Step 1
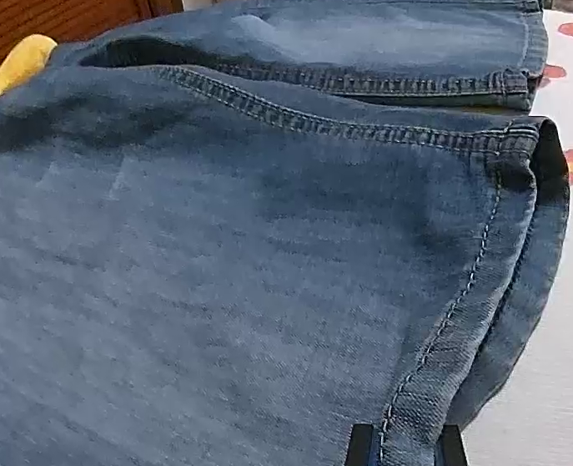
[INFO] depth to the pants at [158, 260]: 0.212 meters
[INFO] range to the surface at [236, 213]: 0.225 meters
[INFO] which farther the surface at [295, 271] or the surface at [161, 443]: the surface at [295, 271]
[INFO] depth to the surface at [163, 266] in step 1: 0.209 meters
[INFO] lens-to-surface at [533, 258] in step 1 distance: 0.176 meters
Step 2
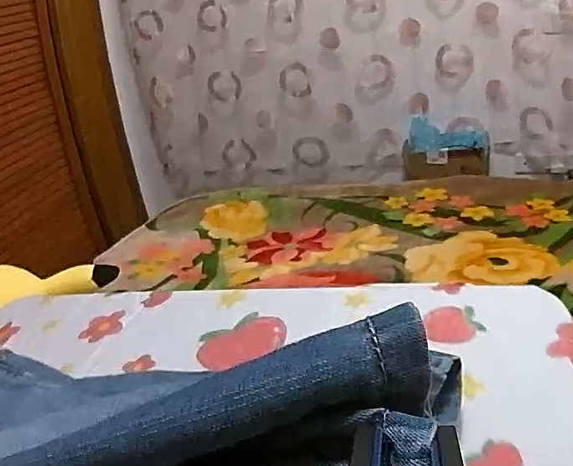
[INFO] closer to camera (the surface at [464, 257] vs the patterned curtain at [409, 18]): the surface at [464, 257]
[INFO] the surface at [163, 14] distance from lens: 2.134 meters
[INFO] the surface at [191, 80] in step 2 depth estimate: 2.226 meters
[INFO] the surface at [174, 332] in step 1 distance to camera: 0.181 meters
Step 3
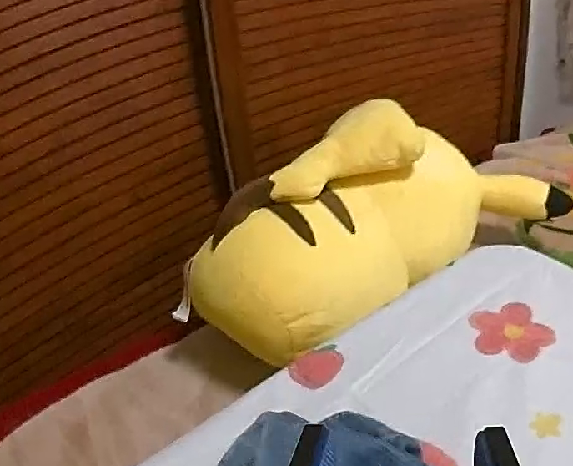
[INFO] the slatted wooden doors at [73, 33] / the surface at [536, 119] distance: 1.972 meters
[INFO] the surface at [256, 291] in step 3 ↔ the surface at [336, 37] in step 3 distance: 0.394 meters
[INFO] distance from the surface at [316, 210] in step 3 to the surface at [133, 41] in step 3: 0.298 meters
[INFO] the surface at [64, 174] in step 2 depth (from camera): 1.346 meters
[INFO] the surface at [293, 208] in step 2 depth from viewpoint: 1.444 meters
